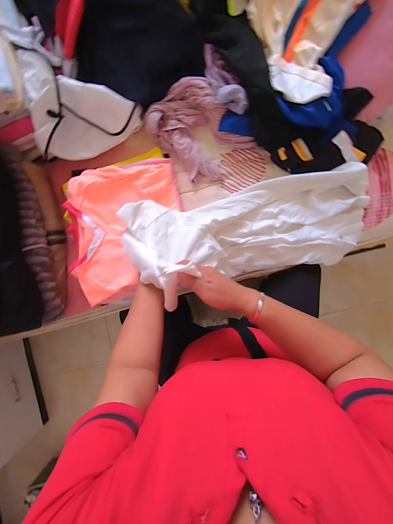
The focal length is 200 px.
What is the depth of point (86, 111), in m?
0.47
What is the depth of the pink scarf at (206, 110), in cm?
52.4
